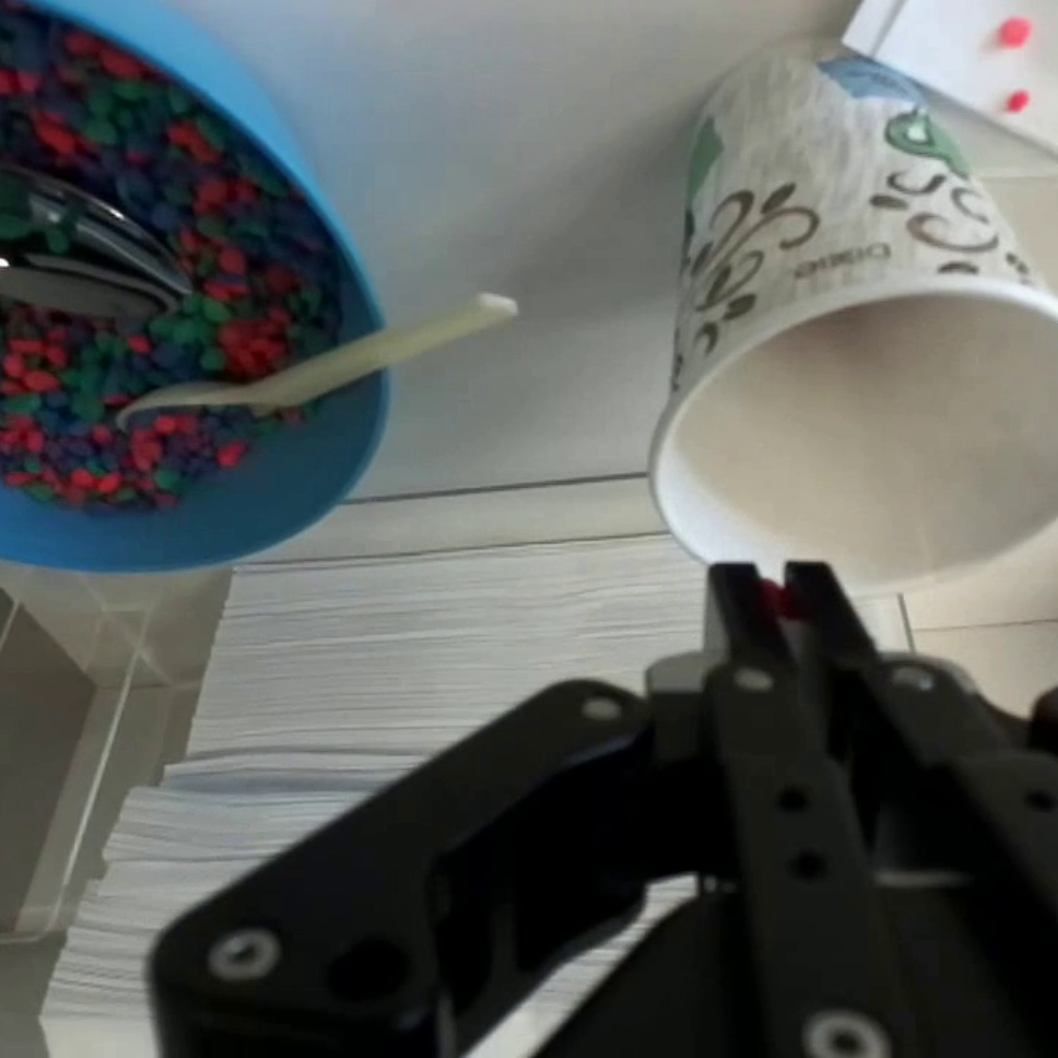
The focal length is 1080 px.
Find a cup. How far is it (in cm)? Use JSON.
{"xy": [858, 222], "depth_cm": 19.6}
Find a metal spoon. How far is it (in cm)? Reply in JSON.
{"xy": [21, 244], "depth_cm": 25.6}
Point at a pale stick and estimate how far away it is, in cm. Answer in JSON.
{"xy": [387, 351], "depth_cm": 23.3}
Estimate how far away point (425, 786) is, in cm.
10.5
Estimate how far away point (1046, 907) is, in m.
0.083
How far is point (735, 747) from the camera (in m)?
0.106
